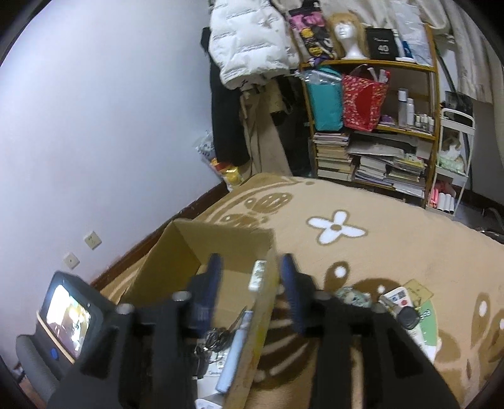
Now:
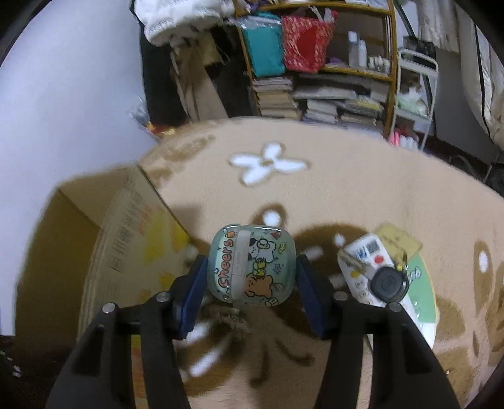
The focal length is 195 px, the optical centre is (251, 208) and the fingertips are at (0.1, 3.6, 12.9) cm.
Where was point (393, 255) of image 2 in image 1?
[413, 300]
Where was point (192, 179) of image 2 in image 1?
[280, 232]
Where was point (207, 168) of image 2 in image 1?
[290, 225]
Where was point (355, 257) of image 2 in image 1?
[390, 300]
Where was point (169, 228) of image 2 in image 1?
[275, 275]
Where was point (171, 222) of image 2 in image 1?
[276, 271]
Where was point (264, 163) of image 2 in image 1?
[334, 227]
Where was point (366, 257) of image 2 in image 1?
[396, 300]
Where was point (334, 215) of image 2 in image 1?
[380, 272]
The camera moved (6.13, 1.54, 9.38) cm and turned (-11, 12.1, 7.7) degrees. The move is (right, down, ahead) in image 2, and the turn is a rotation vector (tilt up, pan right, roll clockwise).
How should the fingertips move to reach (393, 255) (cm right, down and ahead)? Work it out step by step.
Match in image 1: (413, 300)
Lens distortion: too large to triangulate
Depth ≈ 12.9 cm
Right of the camera ≈ 11.9 cm
Down from the camera ≈ 3.9 cm
Offset = (right, down, depth) − fingertips = (11.9, 3.9, 12.9) − (0.1, 3.6, 12.9) = (11.8, 0.3, 0.0) cm
Is that point where the fingertips would close? no
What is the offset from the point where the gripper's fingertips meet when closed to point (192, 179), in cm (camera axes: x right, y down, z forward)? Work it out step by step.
Match in image 1: (280, 232)
Lens distortion: small
Without the rotation = (280, 232) rotated by (11, -12.1, -7.7) degrees = (239, 193)
Shift in x = 239 − 192 = 47 px
Pixels from centre = 239 − 251 = -12 px
Depth = (focal length × move right − pixels from centre × move ahead) / shift = (195 × 6.13 − (-12) × 9.38) / 47 = (1195.35 − (-112.56)) / 47 = 1307.91 / 47 = 27.8 cm
Right of the camera ≈ -8.8 cm
Down from the camera ≈ -4.4 cm
Offset = (right, down, depth) − fingertips = (-8.8, -4.4, 27.8) − (0.1, 3.6, 12.9) = (-8.9, -8.0, 14.9) cm
Is that point where the fingertips would close? no
